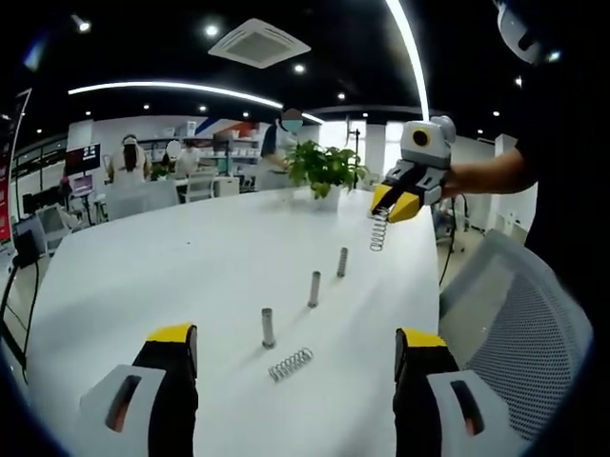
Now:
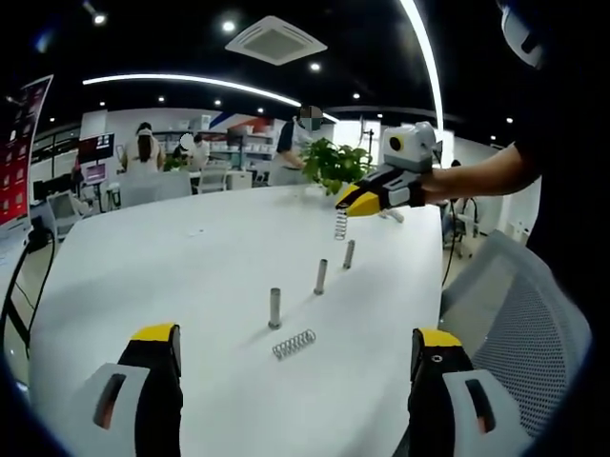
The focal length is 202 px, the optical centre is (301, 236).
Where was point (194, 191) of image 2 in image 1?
[182, 200]
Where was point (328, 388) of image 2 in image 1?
[329, 408]
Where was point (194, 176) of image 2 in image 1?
[181, 184]
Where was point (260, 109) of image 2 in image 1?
[245, 114]
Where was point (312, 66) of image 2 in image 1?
[296, 67]
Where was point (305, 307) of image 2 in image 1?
[299, 321]
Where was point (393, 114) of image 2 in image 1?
[378, 113]
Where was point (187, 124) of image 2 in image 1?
[172, 131]
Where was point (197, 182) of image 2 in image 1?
[185, 190]
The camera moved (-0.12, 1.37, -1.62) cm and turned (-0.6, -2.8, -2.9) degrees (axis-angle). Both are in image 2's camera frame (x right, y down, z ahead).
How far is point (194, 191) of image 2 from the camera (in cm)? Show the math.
Match in image 1: (182, 200)
Lens distortion: too large to triangulate
Depth ≈ 267.6 cm
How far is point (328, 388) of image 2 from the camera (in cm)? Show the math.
Match in image 1: (329, 408)
Lens distortion: too large to triangulate
Depth ≈ 15.5 cm
